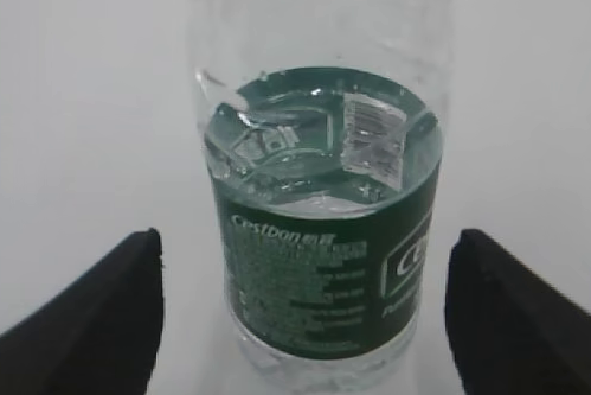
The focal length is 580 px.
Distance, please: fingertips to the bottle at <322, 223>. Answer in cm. 0.7 centimetres
